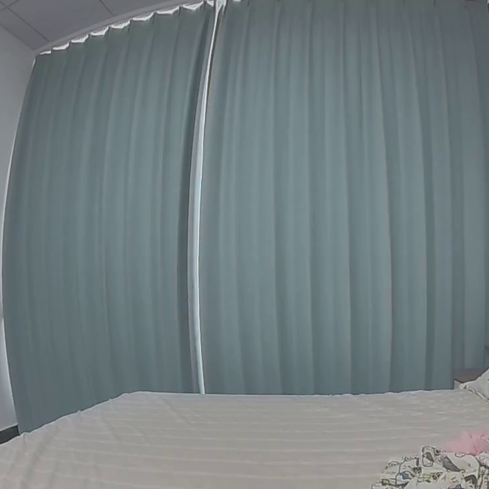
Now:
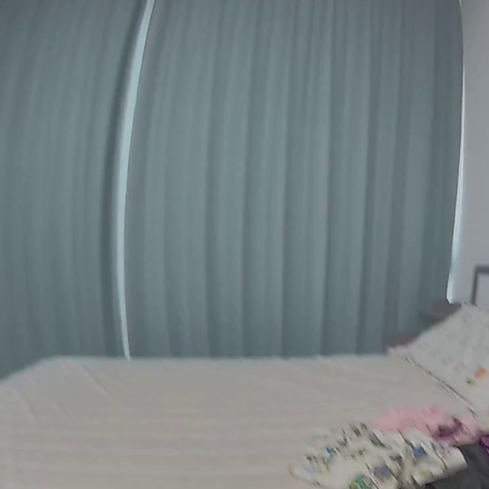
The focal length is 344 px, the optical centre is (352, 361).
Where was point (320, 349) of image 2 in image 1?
[389, 386]
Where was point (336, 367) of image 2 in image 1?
[406, 402]
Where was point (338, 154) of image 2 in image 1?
[398, 197]
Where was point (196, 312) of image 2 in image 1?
[268, 352]
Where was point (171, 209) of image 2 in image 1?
[244, 256]
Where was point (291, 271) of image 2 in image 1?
[359, 311]
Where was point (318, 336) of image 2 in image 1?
[387, 374]
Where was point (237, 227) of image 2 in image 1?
[306, 271]
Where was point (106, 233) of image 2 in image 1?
[183, 279]
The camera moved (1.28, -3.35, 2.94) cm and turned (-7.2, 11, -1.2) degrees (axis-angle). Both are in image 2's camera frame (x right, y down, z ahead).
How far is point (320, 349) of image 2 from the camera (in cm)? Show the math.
Same point in image 1: (389, 386)
Lens distortion: small
Without the rotation = (389, 386) rotated by (7.2, -11, 1.2) degrees = (323, 343)
Parallax in y = 343 - 349 = -6 px, too small to triangulate
Depth by eye ≈ 185.8 cm
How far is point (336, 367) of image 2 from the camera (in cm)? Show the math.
Same point in image 1: (406, 402)
Lens distortion: small
Without the rotation = (406, 402) rotated by (7.2, -11, 1.2) degrees = (339, 359)
Parallax in y = 359 - 367 = -8 px, too small to triangulate
Depth by eye ≈ 137.0 cm
